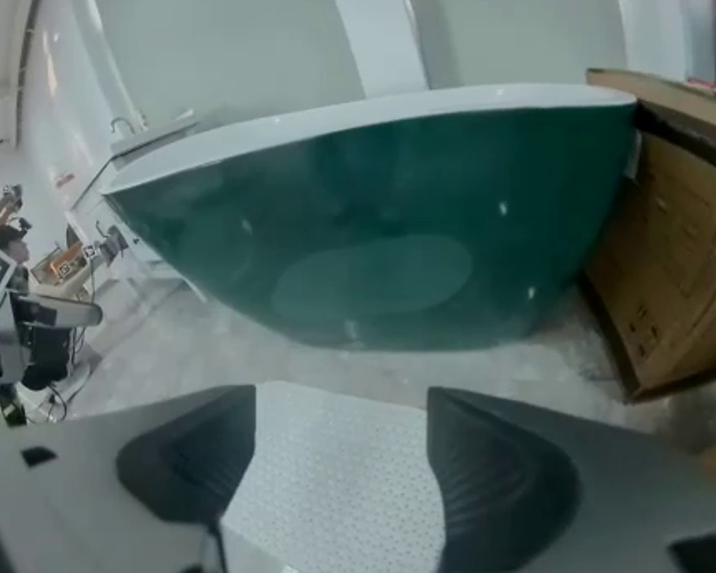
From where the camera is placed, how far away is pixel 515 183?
0.25 meters

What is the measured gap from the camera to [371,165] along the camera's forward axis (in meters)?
0.26

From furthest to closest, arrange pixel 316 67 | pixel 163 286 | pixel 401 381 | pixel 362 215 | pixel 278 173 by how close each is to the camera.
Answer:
1. pixel 163 286
2. pixel 316 67
3. pixel 401 381
4. pixel 362 215
5. pixel 278 173

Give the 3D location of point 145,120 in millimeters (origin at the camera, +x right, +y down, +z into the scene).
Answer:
(-1133, -880, 904)

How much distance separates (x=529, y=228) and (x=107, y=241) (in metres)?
1.76

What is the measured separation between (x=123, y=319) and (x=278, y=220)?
1.60 m

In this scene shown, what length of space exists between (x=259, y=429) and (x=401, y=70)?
3.685 feet

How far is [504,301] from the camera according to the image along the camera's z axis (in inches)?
16.75

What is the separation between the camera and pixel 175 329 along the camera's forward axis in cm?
96.8

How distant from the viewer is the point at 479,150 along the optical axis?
9.02 inches

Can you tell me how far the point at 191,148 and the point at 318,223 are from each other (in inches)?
32.04

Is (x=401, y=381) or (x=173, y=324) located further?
(x=173, y=324)

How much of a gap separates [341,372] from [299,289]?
0.28 m

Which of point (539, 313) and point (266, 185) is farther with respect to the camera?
point (539, 313)

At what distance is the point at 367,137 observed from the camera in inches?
9.30

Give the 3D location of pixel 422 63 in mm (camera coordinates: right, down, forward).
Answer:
(221, -700, 618)

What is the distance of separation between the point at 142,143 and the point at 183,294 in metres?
0.80

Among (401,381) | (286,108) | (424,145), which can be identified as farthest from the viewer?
(286,108)

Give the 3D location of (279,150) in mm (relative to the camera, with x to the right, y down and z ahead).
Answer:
(-90, -159, 258)

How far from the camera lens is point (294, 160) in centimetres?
26.7

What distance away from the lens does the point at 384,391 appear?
57.4cm

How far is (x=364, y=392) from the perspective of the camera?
58.3 cm

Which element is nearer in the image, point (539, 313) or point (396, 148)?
point (396, 148)
